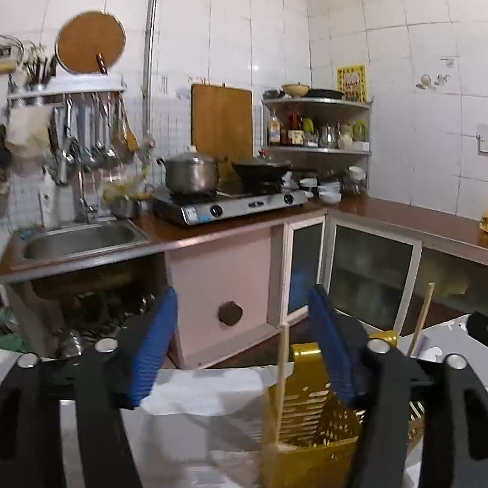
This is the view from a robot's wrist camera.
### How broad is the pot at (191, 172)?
242mm

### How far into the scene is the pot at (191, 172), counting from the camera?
1171mm

